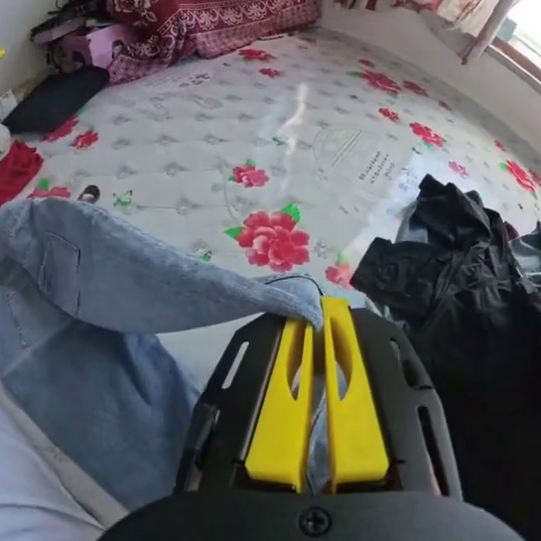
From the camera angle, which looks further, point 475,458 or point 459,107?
point 459,107

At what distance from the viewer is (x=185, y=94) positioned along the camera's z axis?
0.765 m

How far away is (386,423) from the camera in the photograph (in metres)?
0.060

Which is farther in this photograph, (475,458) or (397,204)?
(397,204)

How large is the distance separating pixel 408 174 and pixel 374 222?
9.98 inches

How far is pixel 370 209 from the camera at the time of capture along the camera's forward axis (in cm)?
60.9

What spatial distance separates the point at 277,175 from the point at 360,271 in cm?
29.1

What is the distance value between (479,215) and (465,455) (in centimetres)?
49.4

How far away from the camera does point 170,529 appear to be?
0.038 m

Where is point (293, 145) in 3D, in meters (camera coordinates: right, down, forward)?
(0.053, -0.323, 0.685)

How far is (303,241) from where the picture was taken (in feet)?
1.770

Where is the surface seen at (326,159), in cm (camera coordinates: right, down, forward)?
(13.5, -28.5, 67.5)

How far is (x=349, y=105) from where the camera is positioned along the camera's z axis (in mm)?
840

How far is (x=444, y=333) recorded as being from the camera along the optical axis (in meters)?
0.381

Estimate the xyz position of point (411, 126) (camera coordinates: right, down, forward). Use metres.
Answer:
(0.481, -0.529, 0.848)

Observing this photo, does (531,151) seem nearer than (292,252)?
No

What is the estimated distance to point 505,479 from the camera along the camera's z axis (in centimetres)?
20.1

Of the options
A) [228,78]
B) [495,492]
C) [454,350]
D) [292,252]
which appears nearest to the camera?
[495,492]

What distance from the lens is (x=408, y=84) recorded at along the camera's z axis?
1042mm

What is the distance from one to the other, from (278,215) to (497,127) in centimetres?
135.7

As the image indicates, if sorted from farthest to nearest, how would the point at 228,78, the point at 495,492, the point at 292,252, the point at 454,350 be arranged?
1. the point at 228,78
2. the point at 292,252
3. the point at 454,350
4. the point at 495,492

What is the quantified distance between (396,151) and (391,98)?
385 mm

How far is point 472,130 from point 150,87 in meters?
1.282
